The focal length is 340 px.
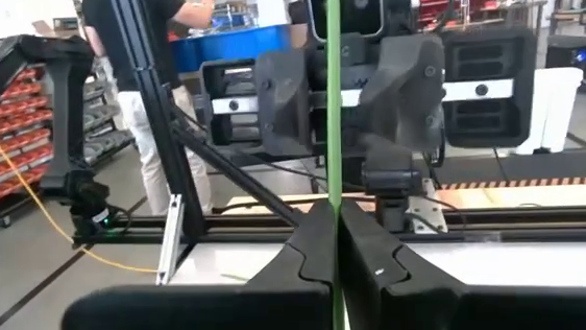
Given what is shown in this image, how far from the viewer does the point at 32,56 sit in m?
0.586

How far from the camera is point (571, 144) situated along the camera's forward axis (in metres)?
2.748

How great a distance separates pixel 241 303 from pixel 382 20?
0.638 ft

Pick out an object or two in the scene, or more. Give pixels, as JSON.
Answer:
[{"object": "person", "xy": [122, 34]}, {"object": "thin green stem", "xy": [333, 126]}]

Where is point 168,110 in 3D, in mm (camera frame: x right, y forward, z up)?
(-199, 543, 88)

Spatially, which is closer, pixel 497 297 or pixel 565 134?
pixel 497 297

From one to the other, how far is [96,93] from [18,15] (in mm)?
944

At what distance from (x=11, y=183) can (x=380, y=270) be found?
3778mm

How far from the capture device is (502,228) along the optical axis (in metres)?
0.523

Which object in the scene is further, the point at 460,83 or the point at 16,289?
the point at 16,289

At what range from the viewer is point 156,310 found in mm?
35

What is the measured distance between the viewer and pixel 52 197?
648 millimetres

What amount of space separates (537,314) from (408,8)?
0.640 ft

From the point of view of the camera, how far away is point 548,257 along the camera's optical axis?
1.534 feet

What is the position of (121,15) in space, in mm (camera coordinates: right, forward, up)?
(-250, 492, 218)

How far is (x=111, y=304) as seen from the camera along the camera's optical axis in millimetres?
35

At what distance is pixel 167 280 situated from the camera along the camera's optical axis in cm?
55.5

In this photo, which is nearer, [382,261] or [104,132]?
[382,261]
